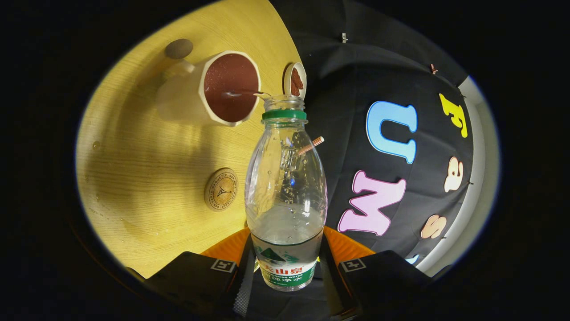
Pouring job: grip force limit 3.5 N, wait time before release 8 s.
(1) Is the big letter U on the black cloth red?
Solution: No, the big letter U is blue.
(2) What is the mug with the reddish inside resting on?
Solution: The mug is on the light wood-grain surface.
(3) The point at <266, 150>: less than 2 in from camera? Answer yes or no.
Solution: no
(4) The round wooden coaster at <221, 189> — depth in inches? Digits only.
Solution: 11.2
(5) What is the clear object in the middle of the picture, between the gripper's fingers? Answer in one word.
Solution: Bottle
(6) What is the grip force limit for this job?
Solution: 3.5 N
